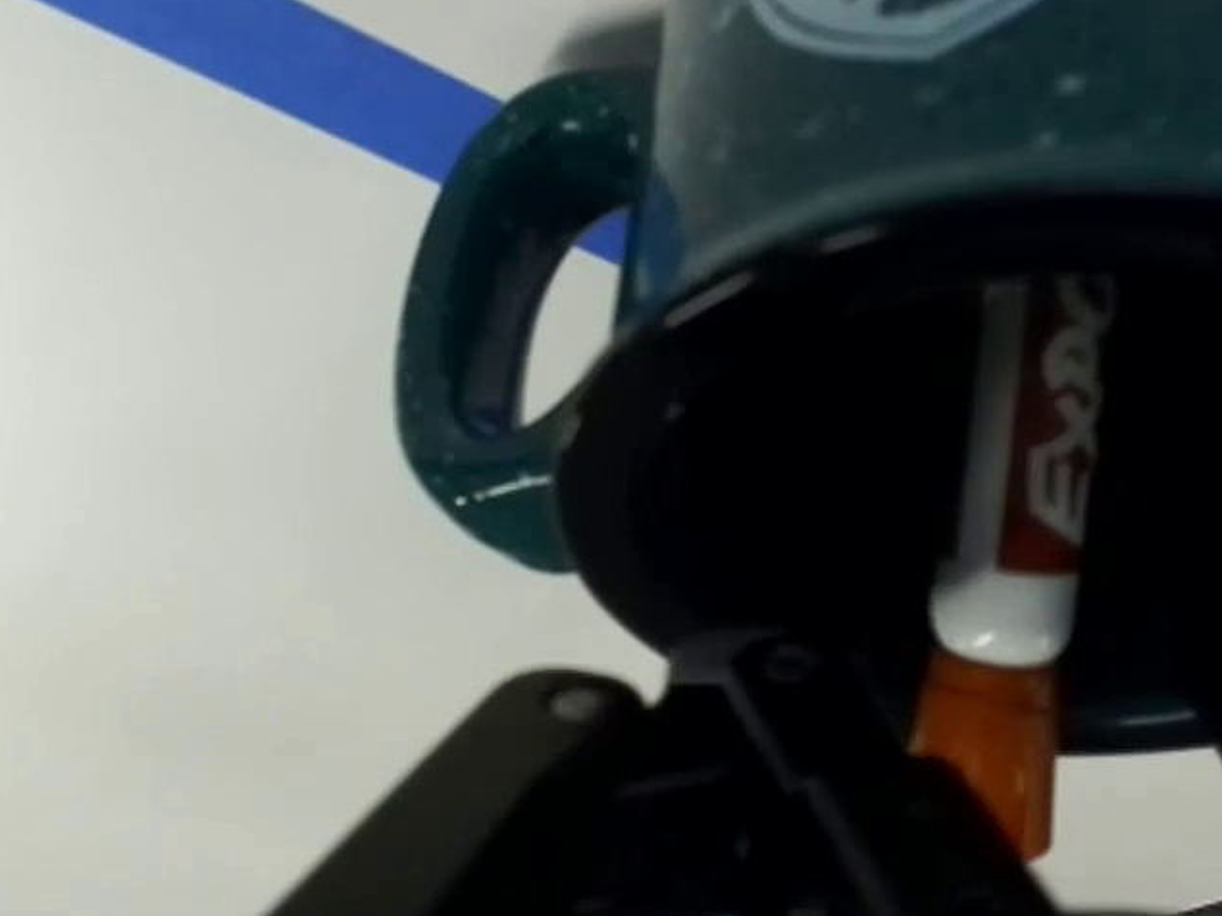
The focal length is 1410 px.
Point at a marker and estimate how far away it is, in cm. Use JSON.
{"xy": [1007, 584], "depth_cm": 16.0}
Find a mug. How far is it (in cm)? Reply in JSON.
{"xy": [1059, 31], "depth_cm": 11.5}
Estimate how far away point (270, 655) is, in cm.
41.3
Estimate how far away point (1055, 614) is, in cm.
16.1
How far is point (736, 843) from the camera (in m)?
0.120
